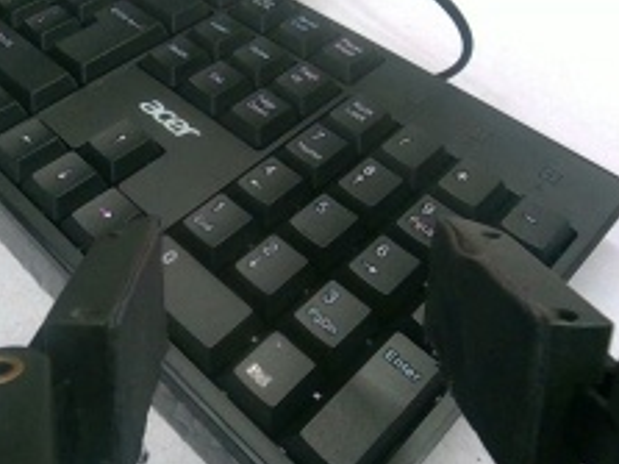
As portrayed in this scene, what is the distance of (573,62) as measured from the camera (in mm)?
249

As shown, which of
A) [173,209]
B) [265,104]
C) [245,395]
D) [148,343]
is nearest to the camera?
[148,343]

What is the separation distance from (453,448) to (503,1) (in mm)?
209

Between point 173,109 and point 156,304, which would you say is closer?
point 156,304

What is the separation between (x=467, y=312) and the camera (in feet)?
0.30

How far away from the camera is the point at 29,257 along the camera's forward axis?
15.9 cm

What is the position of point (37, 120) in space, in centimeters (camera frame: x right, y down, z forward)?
(-8.0, -3.3, 17.1)

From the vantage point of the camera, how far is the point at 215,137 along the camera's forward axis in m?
0.18

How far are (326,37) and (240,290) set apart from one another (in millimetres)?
101

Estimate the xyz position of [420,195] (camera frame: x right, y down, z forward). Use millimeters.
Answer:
(30, -10, 172)

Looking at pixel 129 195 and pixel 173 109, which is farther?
pixel 173 109

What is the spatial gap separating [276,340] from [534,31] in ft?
0.63

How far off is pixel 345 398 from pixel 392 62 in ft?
0.39

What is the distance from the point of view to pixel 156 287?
0.302 ft

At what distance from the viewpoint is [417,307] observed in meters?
0.15

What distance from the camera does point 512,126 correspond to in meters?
0.19

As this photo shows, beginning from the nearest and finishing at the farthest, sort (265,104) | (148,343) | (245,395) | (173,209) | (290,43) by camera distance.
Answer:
(148,343), (245,395), (173,209), (265,104), (290,43)

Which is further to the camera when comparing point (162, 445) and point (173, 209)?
point (173, 209)

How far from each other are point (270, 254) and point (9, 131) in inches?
3.40

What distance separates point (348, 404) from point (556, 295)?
0.06 m

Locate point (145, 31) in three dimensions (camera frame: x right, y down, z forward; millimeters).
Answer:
(-55, -68, 199)

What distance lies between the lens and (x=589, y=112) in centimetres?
22.8

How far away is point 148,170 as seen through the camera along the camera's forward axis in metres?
0.17
